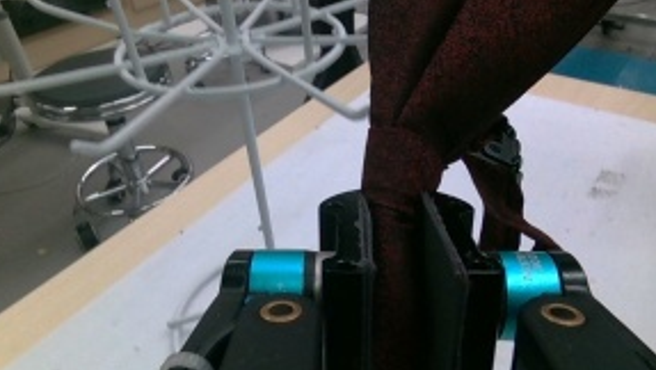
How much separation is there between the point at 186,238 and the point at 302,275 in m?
0.362

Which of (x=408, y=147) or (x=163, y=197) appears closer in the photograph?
(x=408, y=147)

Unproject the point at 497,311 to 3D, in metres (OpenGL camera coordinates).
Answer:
(0.025, -0.019, -0.071)

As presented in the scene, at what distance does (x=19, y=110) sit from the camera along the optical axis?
196.6 cm

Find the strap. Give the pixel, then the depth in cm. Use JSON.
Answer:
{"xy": [453, 62], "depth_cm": 8.9}

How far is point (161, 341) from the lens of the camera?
0.341 metres

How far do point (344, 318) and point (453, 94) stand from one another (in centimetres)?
4.5

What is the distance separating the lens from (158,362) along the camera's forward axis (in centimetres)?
32.8

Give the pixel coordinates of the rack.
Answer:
[227, 44]

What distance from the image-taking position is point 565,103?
57.5 centimetres

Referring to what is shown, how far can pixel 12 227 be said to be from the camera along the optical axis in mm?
1467

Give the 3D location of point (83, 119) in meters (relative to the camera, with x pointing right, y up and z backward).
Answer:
(-0.521, 0.138, -1.080)

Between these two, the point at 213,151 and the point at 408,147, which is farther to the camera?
the point at 213,151

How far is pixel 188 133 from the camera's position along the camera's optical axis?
1.878 meters

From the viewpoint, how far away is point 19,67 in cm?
171.3

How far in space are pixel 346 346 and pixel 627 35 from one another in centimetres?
285.2

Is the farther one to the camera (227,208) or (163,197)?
(163,197)

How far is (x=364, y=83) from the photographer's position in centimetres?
67.4
